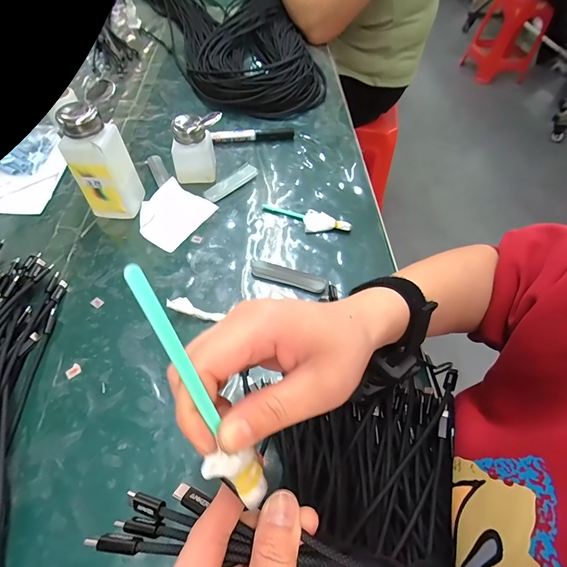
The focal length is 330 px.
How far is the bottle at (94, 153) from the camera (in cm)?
37.7
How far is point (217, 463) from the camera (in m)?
0.124
